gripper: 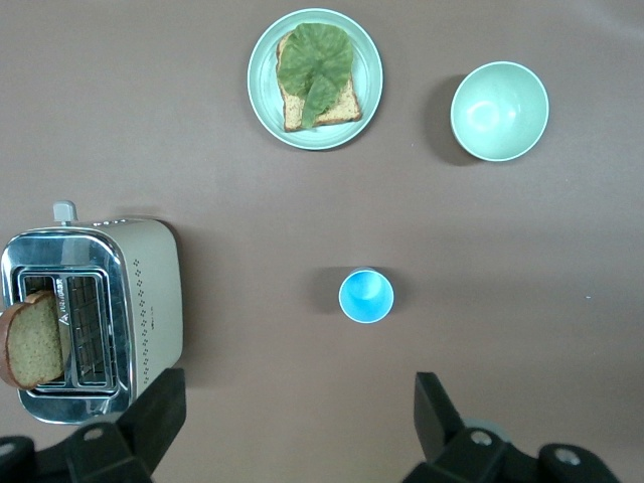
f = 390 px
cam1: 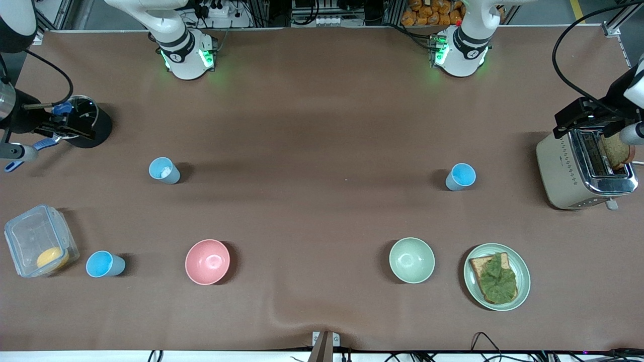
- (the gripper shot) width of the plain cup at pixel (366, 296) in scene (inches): 3.2
